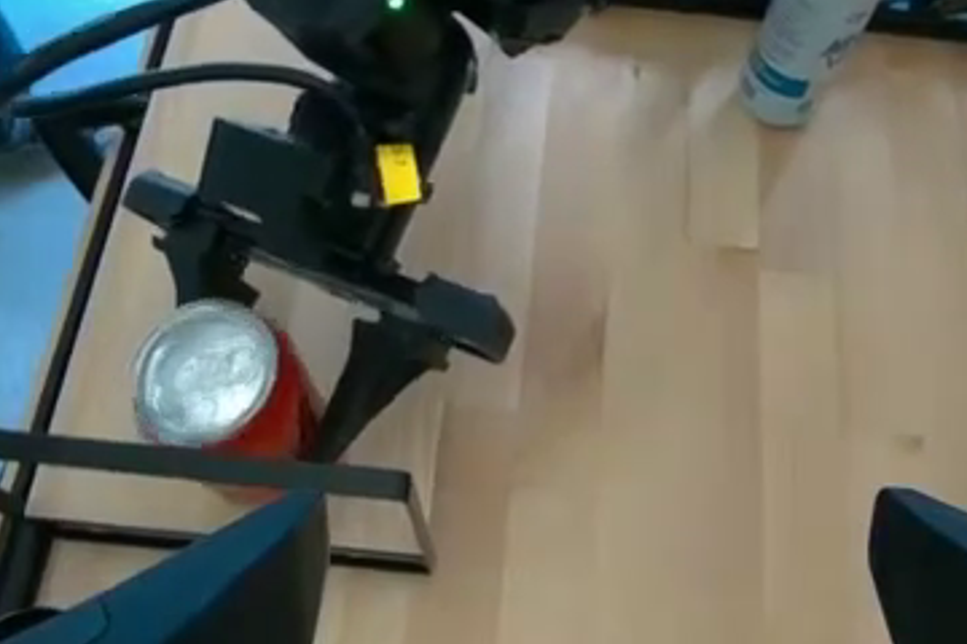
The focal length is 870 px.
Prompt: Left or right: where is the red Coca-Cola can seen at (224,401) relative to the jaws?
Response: left

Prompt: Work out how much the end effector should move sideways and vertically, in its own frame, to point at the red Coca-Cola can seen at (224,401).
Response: left: 116 mm and down: 63 mm

